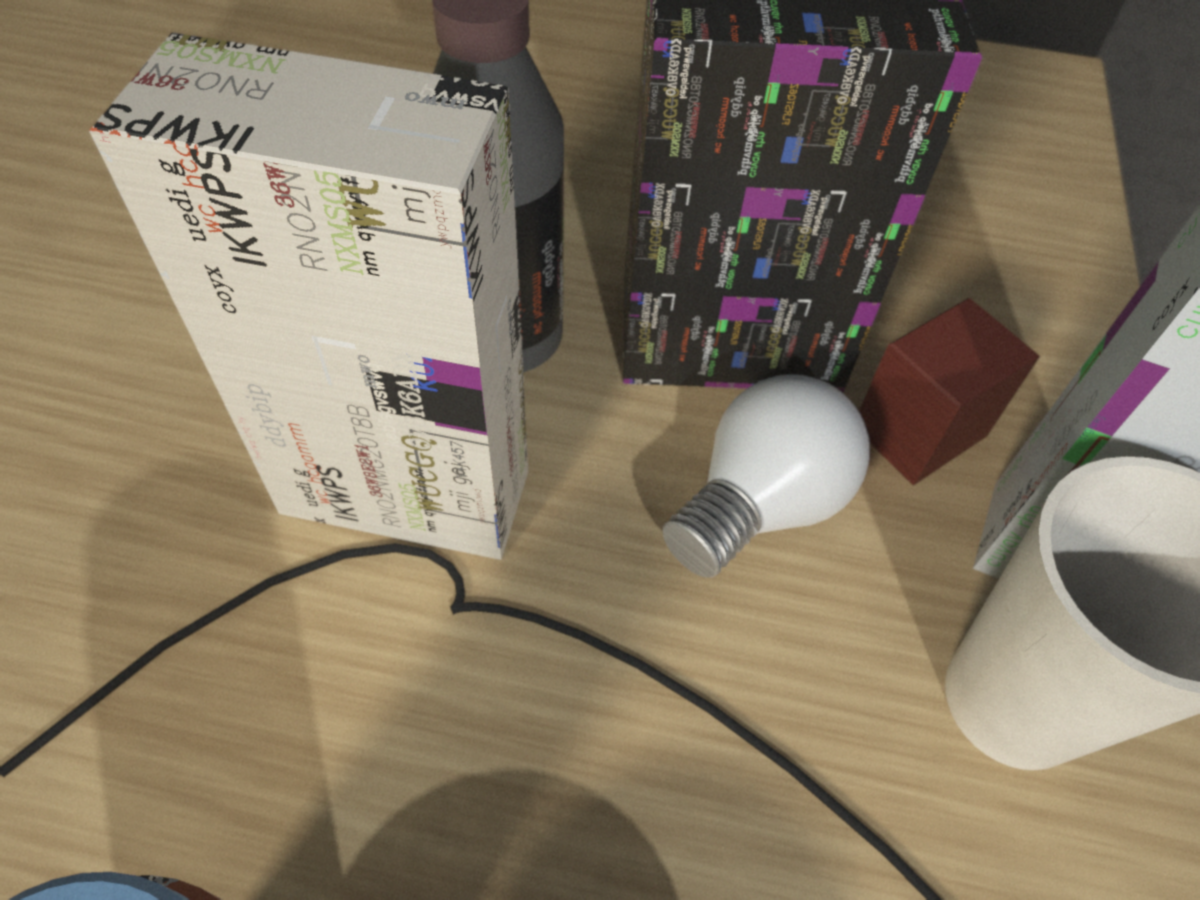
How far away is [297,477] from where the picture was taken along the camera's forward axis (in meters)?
0.328

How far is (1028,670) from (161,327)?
1.199 feet

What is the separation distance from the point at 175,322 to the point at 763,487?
0.269 metres

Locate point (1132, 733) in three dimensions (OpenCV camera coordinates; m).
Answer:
(0.149, 0.080, 0.259)

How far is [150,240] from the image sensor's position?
23.9cm

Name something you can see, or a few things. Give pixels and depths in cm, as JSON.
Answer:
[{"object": "block", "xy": [943, 389], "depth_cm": 33.4}, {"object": "cup", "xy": [1126, 586], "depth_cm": 29.2}]

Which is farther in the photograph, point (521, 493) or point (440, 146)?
point (521, 493)

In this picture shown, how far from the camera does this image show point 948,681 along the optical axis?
1.061 feet

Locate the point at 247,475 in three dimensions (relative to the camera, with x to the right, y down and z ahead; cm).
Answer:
(-14.0, 1.0, 36.6)

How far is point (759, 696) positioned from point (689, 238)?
0.535 ft

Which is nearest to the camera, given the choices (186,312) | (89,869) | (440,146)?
(440,146)

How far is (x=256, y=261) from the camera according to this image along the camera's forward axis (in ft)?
0.778

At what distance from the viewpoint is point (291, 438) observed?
1.007 feet

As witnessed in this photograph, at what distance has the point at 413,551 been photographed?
34.6 cm

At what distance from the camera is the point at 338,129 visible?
21.4 centimetres

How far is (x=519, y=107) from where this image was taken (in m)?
0.303

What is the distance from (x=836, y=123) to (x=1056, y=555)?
0.500 ft

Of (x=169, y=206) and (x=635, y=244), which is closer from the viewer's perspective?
(x=169, y=206)
